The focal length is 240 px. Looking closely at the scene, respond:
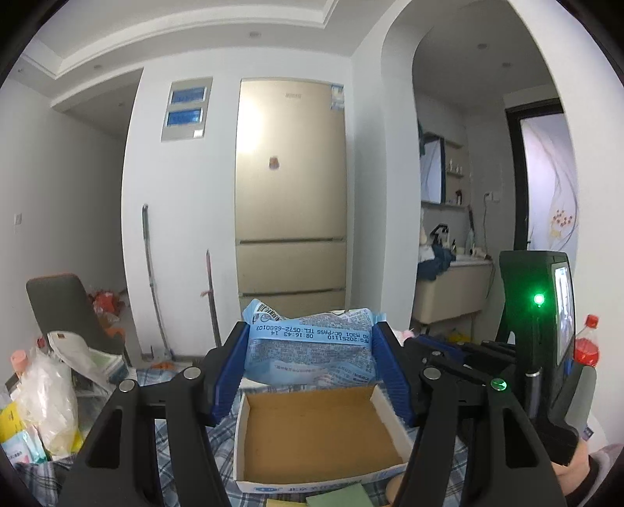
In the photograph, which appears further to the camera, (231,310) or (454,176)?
(454,176)

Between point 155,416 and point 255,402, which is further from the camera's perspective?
point 255,402

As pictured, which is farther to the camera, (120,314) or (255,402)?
(120,314)

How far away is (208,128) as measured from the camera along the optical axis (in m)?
1.327

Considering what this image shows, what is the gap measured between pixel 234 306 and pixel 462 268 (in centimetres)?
158.7

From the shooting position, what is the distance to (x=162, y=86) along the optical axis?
115.2 cm

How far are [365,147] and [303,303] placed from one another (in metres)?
1.076

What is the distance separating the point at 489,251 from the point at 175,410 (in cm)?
228.1

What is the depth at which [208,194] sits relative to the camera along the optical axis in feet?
4.654

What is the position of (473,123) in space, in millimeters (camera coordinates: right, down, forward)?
(1551, -1342, 1619)

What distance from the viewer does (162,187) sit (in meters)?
1.336

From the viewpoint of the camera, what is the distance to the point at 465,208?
185.1 centimetres

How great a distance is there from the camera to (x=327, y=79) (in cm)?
142.3

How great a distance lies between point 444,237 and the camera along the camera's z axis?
173.0cm

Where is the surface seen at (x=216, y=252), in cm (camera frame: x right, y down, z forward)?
(-63.0, -6.7, 150.0)

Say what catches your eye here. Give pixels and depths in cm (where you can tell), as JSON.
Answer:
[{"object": "open cardboard box", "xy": [316, 433], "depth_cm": 31.9}, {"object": "dark chair", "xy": [66, 308]}, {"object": "fridge", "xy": [291, 195], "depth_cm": 104.6}, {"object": "blue tissue pack", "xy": [310, 351], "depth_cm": 10.9}, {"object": "red bottle", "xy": [585, 347]}]

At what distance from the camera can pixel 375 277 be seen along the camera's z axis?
1.399 m

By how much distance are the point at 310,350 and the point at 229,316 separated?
1.629 metres
